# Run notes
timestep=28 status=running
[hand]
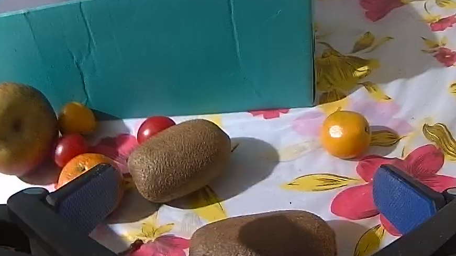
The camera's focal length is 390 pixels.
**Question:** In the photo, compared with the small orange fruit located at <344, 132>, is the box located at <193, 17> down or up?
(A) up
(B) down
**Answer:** (A) up

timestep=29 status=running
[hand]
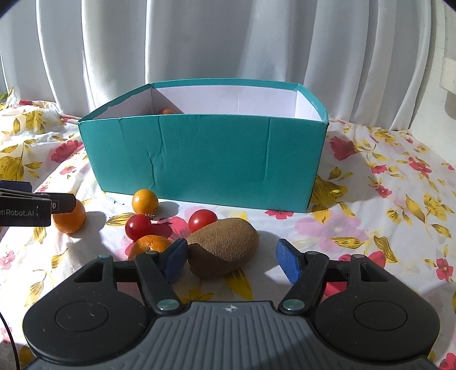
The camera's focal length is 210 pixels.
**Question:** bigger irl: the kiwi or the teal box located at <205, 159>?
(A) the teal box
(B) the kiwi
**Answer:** (A) the teal box

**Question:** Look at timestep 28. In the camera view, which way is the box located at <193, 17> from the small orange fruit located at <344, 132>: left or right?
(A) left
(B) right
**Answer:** (A) left

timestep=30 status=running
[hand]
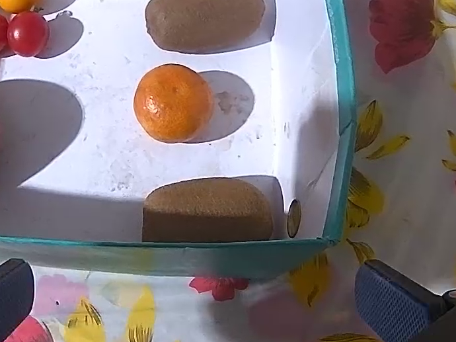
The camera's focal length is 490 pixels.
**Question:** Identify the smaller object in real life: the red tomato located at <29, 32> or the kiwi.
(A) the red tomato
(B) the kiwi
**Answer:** (A) the red tomato

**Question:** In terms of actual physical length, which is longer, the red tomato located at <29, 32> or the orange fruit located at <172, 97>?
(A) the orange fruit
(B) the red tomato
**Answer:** (A) the orange fruit

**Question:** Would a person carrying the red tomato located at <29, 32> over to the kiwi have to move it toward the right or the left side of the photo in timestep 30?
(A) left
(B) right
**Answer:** (B) right

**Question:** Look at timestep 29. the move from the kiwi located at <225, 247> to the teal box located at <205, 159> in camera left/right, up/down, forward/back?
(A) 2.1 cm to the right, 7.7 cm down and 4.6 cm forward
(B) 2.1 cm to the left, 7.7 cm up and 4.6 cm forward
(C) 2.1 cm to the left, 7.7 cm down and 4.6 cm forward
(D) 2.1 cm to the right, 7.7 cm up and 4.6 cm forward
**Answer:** (B) 2.1 cm to the left, 7.7 cm up and 4.6 cm forward

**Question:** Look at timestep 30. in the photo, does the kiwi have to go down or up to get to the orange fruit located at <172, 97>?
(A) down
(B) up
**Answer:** (A) down

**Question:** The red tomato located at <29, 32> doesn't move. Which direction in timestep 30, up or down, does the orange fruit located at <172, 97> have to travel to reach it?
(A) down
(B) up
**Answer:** (B) up

